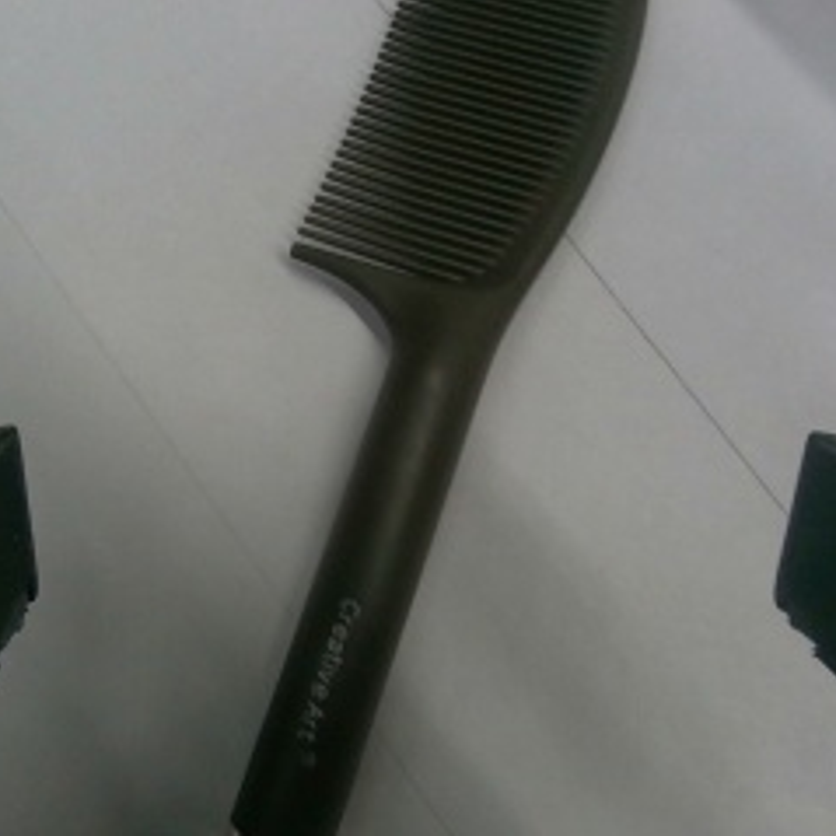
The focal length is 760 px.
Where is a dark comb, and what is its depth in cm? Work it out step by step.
Pixel: (459, 180)
Edges: (371, 78), (585, 173)
Apparent span = sqrt((585 - 371)**2 + (173 - 78)**2) = 234 px
Real span ~ 4.9 cm
Distance = focal length * real span / apparent span = 760 * 4.9 / 234 = 15.9 cm
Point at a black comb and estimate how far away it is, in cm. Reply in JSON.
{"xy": [487, 110], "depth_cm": 15.6}
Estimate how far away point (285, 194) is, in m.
0.160
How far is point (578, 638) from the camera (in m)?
0.150
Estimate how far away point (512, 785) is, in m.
0.148
